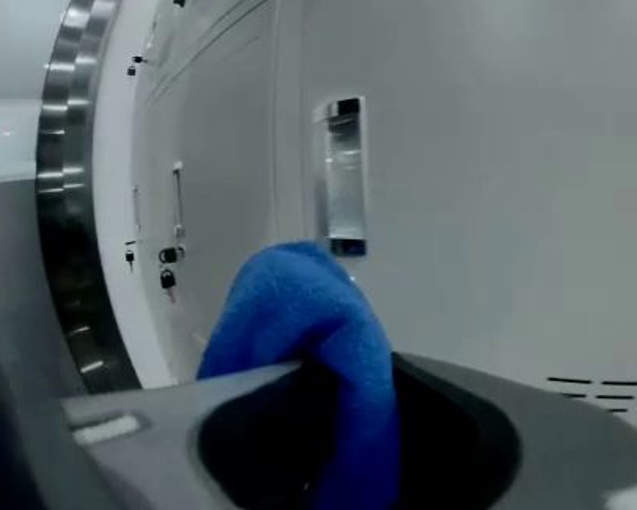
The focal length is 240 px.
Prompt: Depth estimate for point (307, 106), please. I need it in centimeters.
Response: 16.1 cm

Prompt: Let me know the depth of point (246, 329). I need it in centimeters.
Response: 9.5 cm

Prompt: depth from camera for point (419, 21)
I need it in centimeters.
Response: 9.7 cm

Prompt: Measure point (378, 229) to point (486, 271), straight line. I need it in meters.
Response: 0.070 m

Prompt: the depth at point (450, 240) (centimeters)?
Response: 12.0 cm

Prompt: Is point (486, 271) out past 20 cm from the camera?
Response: no

